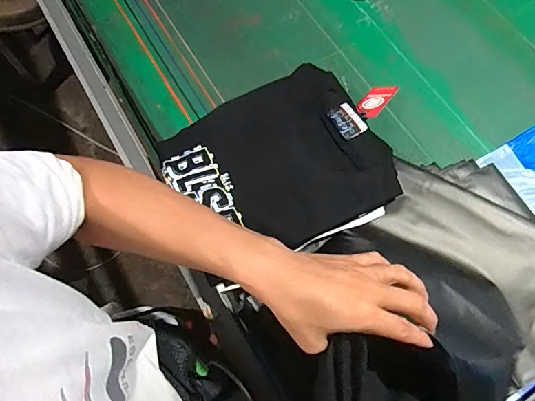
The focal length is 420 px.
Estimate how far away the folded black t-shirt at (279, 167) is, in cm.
58.5
